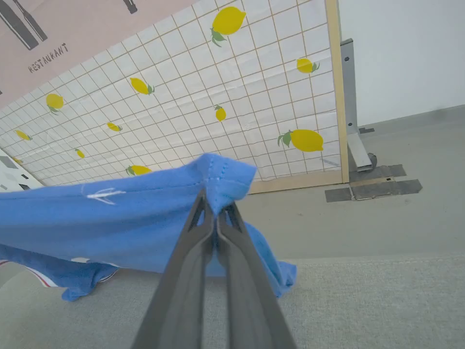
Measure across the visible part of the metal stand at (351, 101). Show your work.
Physical span ≈ 36.3 cm
Opposite edges: (341, 41), (363, 170)
Apparent span = √((363 - 341)² + (170 - 41)²) = 131 px
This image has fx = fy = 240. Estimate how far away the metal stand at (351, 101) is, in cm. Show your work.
Depth = focal length · physical span / apparent span = 240 · 36.3 / 131 = 66.5 cm
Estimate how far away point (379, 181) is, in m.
0.705
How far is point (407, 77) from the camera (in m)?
0.662
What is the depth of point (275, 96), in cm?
59.7
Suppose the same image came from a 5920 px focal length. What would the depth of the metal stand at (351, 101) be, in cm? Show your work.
Depth = focal length · physical span / apparent span = 5920 · 36.3 / 131 = 1640.4 cm
